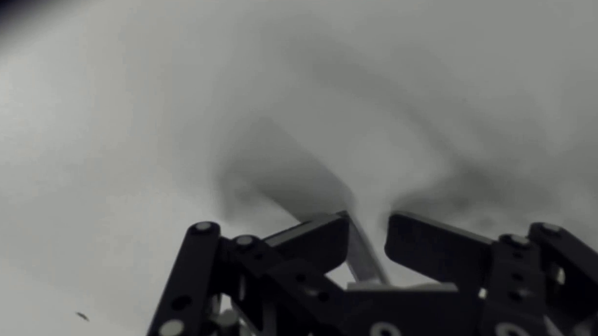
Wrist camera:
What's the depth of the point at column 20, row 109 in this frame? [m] ~0.118 m.
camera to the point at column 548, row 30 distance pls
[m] ~0.112 m.
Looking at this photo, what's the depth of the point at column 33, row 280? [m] ~0.153 m.
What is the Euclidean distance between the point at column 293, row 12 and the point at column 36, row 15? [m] ~0.082 m.
